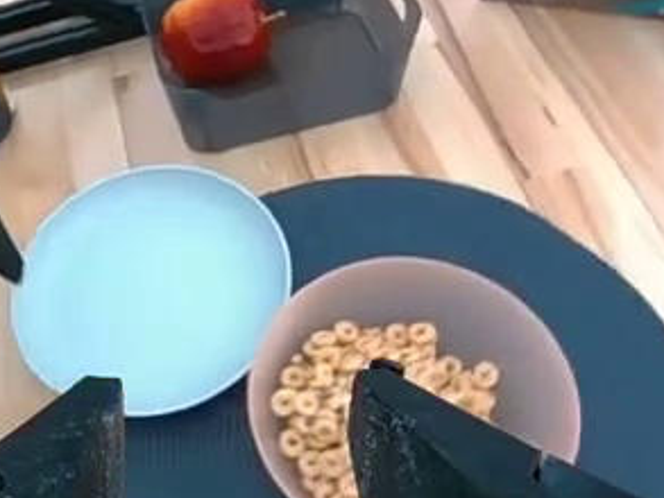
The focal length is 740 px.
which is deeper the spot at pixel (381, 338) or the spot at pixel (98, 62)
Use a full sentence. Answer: Ranking the spot at pixel (381, 338) and the spot at pixel (98, 62) by depth, the farther comes out as the spot at pixel (98, 62).
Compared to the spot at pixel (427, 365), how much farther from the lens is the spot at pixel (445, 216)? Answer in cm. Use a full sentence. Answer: The camera's distance to the spot at pixel (445, 216) is greater than its distance to the spot at pixel (427, 365) by 9.8 cm.
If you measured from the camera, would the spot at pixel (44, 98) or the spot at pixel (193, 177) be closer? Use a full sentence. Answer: Between the spot at pixel (44, 98) and the spot at pixel (193, 177), the lens is nearest to the spot at pixel (193, 177).
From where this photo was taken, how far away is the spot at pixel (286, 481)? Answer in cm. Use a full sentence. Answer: The scene depth at the spot at pixel (286, 481) is 40.2 cm.
